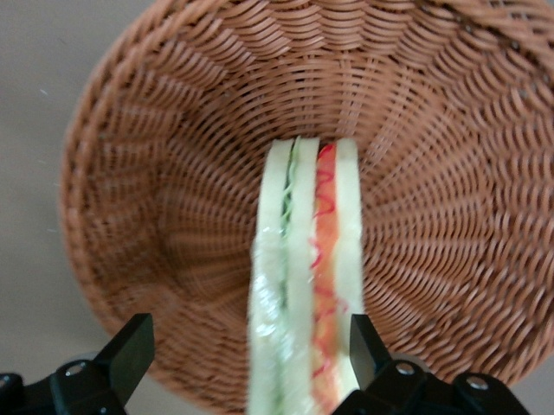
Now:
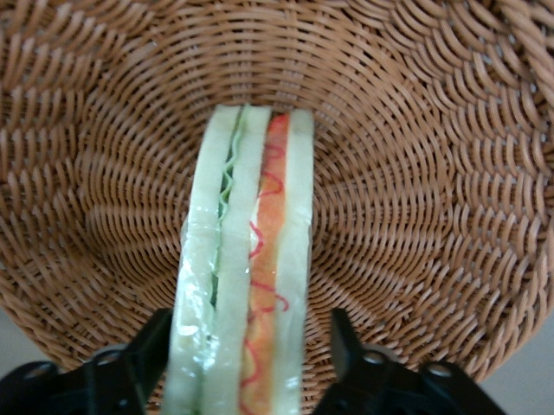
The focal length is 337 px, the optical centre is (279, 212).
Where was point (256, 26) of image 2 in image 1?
[316, 75]
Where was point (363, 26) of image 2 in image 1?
[408, 68]
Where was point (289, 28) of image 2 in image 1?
[345, 74]
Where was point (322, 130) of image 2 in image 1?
[377, 157]
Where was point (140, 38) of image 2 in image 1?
[214, 91]
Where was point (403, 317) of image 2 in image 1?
[452, 316]
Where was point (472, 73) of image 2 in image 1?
[509, 104]
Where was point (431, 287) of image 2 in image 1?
[477, 287]
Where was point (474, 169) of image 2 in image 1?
[513, 181]
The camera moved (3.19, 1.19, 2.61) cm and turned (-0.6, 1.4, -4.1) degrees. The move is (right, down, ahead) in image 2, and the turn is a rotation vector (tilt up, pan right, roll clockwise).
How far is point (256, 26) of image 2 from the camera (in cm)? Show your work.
Same point in image 1: (316, 75)
Lens distortion: small
Corrected for the turn = (316, 75) rotated by (0.6, -1.4, 4.1) degrees = (318, 74)
Shift in x = 318 - 256 = 62 px
Pixels from centre = 318 - 279 = 39 px
Depth = (focal length * move right - pixels from centre * move ahead) / shift = (337 * 3.19 - 39 * 2.61) / 62 = (1075.03 - 101.79) / 62 = 973.24 / 62 = 15.7 cm
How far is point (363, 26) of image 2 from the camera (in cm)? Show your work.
Same point in image 1: (408, 68)
Lens distortion: small
Corrected for the turn = (408, 68) rotated by (0.6, -1.4, 4.1) degrees = (409, 74)
Shift in y = 74 - 26 = 48 px
Pixels from centre = 74 - 212 = -138 px
Depth = (focal length * move down - pixels from centre * move ahead) / shift = (337 * 1.19 - (-138) * 2.61) / 48 = (401.03 - (-360.18)) / 48 = 761.21 / 48 = 15.9 cm
